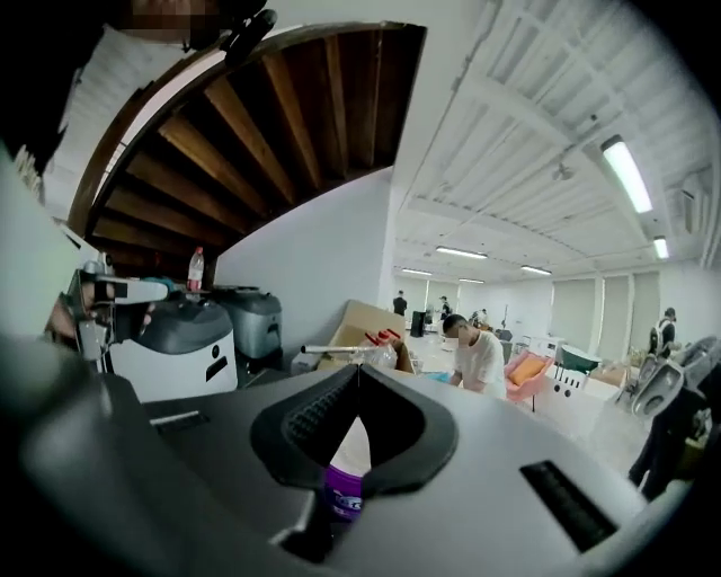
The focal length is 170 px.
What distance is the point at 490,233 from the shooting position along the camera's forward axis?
2.567 m

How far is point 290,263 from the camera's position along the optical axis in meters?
1.510

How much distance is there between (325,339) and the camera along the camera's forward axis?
152.3 cm

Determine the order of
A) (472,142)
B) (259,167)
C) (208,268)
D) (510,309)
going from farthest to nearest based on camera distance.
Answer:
(510,309) > (208,268) > (472,142) > (259,167)

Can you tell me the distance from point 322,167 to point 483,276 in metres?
4.836

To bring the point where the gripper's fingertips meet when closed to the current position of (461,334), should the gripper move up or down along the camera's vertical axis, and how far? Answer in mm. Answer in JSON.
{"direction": "down", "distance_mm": 298}

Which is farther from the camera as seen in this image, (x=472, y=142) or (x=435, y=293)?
(x=435, y=293)

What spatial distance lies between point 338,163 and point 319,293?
3.751 feet

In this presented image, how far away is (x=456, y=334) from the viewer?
1.058 metres

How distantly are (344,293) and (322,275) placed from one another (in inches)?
10.05

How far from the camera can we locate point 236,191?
3.143 ft

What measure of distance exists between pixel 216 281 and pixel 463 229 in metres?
3.631

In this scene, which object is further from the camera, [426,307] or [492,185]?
[426,307]

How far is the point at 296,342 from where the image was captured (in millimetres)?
1509

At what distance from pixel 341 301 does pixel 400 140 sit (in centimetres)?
141.7

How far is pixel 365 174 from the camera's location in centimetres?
146.2

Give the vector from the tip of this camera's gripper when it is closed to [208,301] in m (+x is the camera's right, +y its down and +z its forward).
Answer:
(-0.558, 0.016, 0.403)

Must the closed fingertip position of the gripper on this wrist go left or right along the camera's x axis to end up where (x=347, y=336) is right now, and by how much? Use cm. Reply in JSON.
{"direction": "left", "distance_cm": 10.1}

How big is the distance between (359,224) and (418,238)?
2.374 m

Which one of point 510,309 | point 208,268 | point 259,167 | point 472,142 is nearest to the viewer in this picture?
point 259,167

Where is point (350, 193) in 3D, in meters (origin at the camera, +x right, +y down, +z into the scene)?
(-0.095, -0.862, 1.527)

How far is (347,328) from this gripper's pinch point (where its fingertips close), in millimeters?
1303

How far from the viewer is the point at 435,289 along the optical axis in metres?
4.826

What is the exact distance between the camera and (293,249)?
4.948ft

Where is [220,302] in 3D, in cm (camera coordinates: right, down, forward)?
(-87.3, 12.2, 88.1)

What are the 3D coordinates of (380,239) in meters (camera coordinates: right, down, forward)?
(0.183, -0.411, 1.574)
